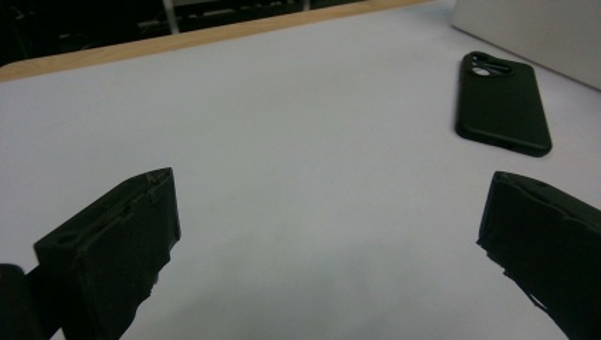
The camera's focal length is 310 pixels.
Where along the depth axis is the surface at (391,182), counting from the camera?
9.3 inches
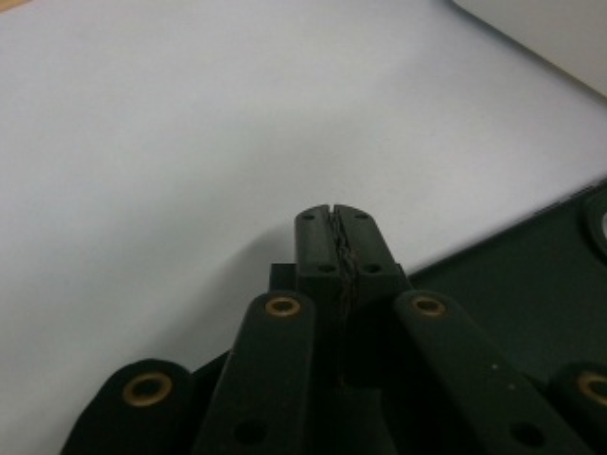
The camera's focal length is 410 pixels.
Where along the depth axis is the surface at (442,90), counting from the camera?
6.0 inches
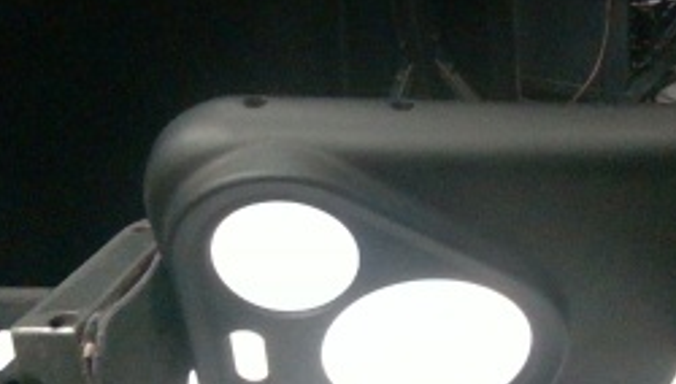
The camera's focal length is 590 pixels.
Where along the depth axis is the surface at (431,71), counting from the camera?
62.9 inches
